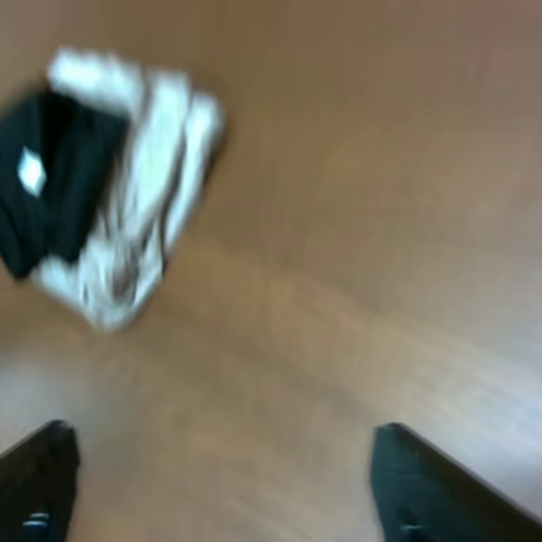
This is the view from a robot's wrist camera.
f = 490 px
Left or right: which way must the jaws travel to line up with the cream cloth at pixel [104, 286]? left
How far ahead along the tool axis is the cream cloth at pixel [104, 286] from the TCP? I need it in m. 0.388m
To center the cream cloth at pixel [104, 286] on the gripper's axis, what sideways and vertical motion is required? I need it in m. left: 0.127m, down: 0.160m
